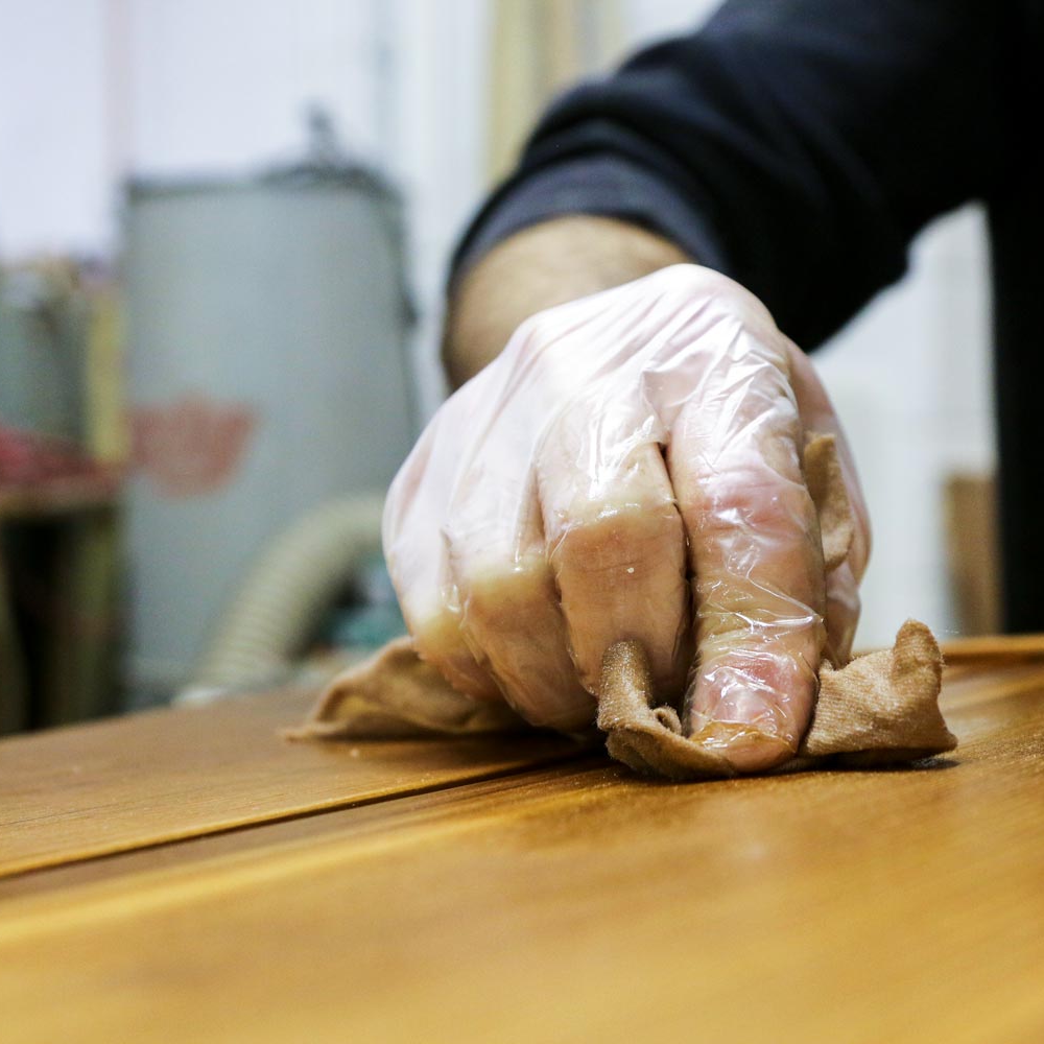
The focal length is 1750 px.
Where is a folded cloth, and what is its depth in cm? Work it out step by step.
Position in the image: (651, 733)
Edge pixels: (285, 733), (939, 714)
Size in the image = √((939 - 285)² + (733 - 714)²) = 654 px
True size ≈ 14.1 cm
Distance from the camera = focal length × true size / size in the image = 1750 × 14.1 / 654 = 37.7 cm
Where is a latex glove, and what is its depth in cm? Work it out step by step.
Position in the image: (633, 514)
Edge pixels: (441, 416), (849, 631)
Size in the image = √((849 - 441)² + (631 - 416)²) = 461 px
True size ≈ 11.0 cm
Distance from the camera = focal length × true size / size in the image = 1750 × 11.0 / 461 = 41.8 cm
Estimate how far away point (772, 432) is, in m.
0.414
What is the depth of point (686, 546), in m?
0.401
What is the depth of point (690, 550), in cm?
40.2
